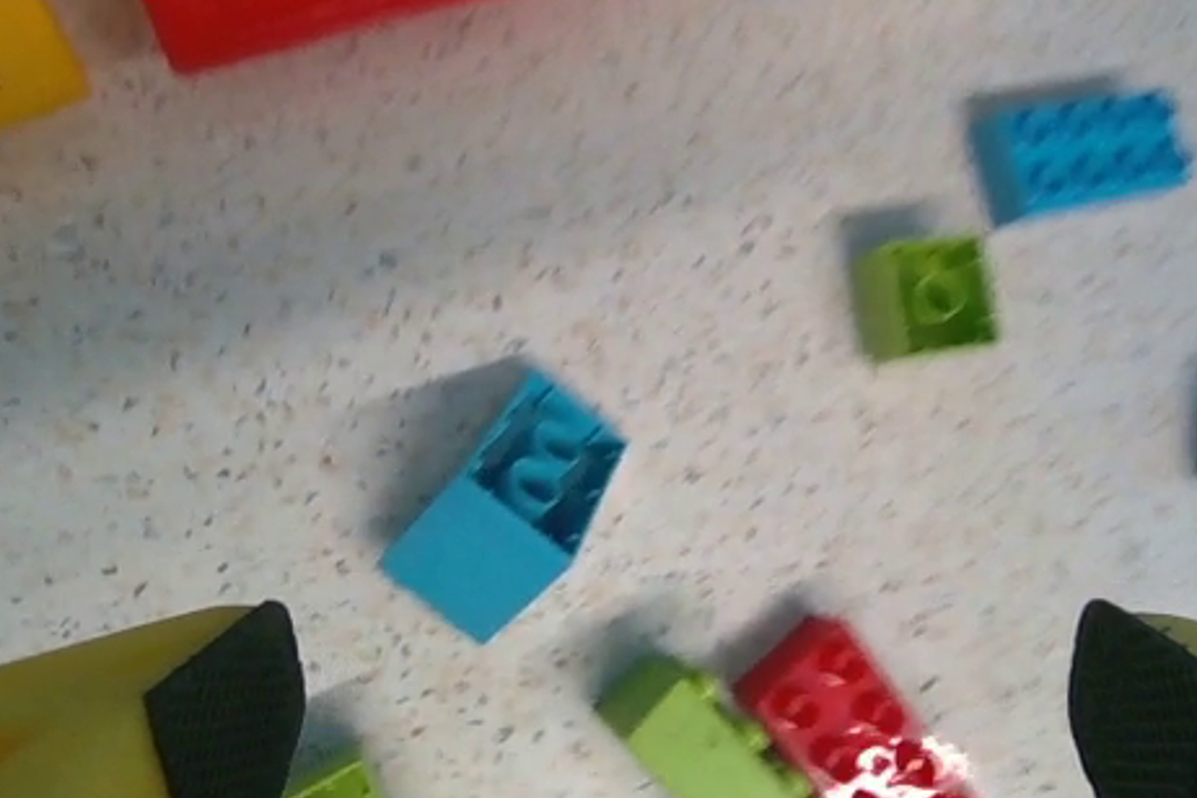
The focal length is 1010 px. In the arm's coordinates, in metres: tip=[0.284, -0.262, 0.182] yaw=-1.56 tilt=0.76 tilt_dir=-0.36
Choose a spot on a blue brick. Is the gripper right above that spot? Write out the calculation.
Blue brick: pixel (506, 501)
Where the gripper would land: (481, 579)
Gap right in the image: about 0.005 m
Gap up in the image: about 0.017 m
Image right, in the arm's axes = (cos(yaw), sin(yaw)) = (cos(-1.56), sin(-1.56)) = (0.011, -1.000)
Image up, in the arm's axes = (-sin(yaw), cos(yaw)) = (1.000, 0.011)
Move = gap right * image right + gap up * image up = 0.005 * (0.011, -1.000) + 0.017 * (1.000, 0.011) = (0.017, -0.005) m
Target = tip + move = (0.284, -0.262) + (0.017, -0.005) = (0.301, -0.267) m
Distance to move = sqrt(0.017^2 + (-0.005)^2) = 0.018 m
Lined up (within 0.02 m)? 0.018 < 0.02, so yes
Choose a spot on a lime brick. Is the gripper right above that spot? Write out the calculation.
Lime brick: pixel (721, 786)
Where the gripper would land: (481, 579)
Gap right in the image: about 0.056 m
Gap up in the image: about -0.046 m
Image right, in the arm's axes = (cos(yaw), sin(yaw)) = (cos(-1.56), sin(-1.56)) = (0.011, -1.000)
Image up, in the arm's axes = (-sin(yaw), cos(yaw)) = (1.000, 0.011)
Move = gap right * image right + gap up * image up = 0.056 * (0.011, -1.000) + (-0.046) * (1.000, 0.011) = (-0.045, -0.057) m
Target = tip + move = (0.284, -0.262) + (-0.045, -0.057) = (0.239, -0.319) m
Distance to move = sqrt((-0.045)^2 + (-0.057)^2) = 0.073 m
Lined up (within 0.02 m)? 0.073 >= 0.02, so no
